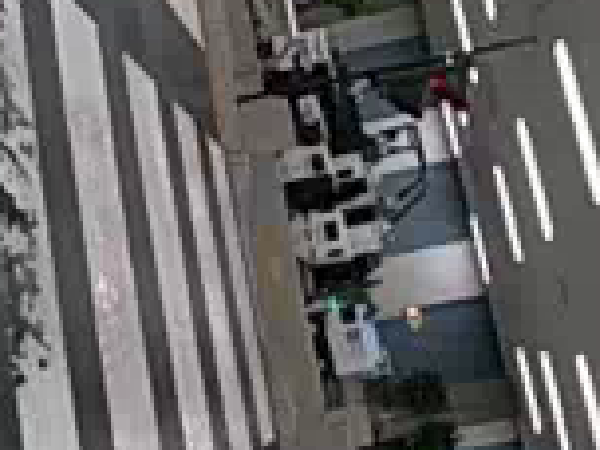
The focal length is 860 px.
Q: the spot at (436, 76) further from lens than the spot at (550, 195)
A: no
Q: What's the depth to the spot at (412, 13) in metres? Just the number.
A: 14.57
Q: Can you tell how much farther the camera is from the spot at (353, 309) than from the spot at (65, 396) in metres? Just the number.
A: 6.71
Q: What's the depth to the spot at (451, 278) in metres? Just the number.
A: 14.30
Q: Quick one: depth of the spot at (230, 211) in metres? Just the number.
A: 6.39
